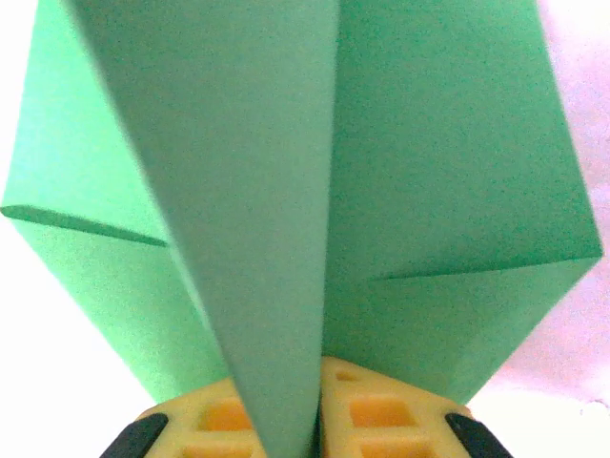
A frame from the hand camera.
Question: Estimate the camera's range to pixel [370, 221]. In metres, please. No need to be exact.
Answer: It's roughly 0.07 metres from the lens.

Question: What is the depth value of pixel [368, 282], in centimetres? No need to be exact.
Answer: I'd say 7 centimetres.

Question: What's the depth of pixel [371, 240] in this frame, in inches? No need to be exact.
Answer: About 3 inches from the camera.

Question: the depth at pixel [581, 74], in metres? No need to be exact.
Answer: About 0.06 metres from the camera.

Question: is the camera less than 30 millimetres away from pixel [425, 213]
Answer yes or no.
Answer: No

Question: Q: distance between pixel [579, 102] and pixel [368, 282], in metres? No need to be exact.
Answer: Roughly 0.05 metres.

